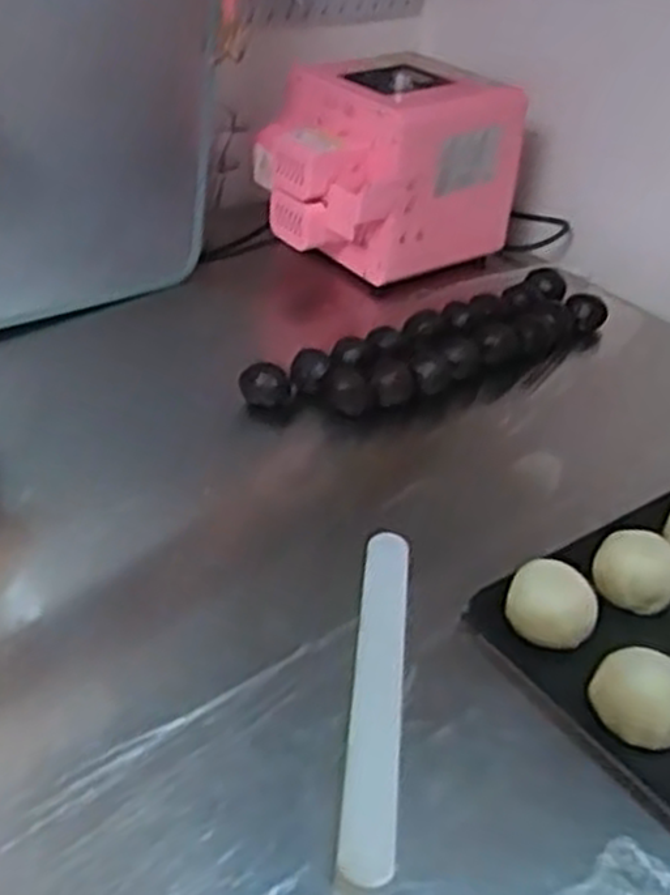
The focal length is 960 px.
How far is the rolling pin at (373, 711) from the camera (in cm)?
52.7
